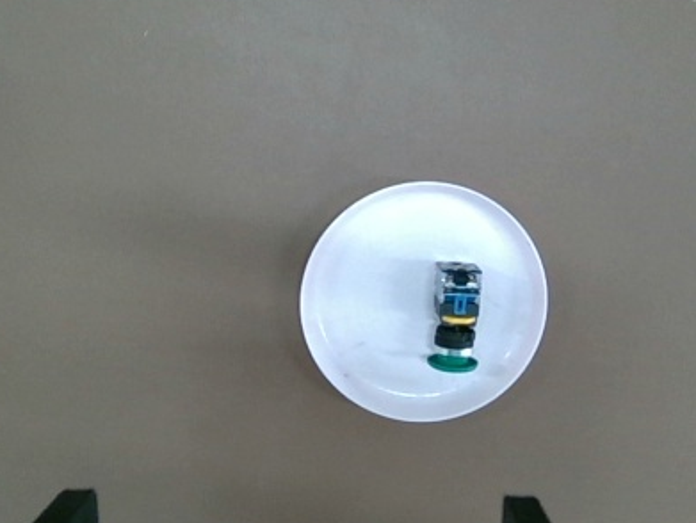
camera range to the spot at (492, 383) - 53.4 centimetres.
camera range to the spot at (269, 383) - 54.9 centimetres.
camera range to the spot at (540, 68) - 50.4 centimetres.
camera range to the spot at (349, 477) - 56.3 centimetres.
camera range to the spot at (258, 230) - 52.6 centimetres.
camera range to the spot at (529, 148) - 51.4 centimetres.
